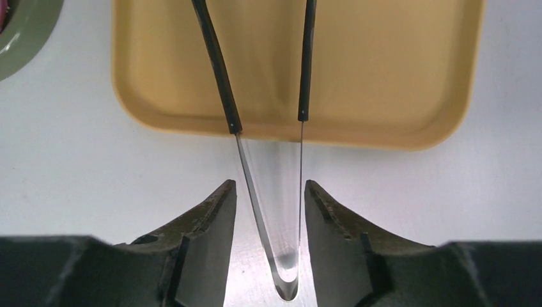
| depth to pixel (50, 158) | 18.9 centimetres. |
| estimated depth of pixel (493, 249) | 3.4 centimetres. |
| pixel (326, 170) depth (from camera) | 18.8 centimetres. |
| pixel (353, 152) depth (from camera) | 18.6 centimetres. |
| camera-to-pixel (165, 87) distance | 18.0 centimetres. |
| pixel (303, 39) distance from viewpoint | 17.2 centimetres. |
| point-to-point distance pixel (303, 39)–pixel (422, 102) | 8.8 centimetres. |
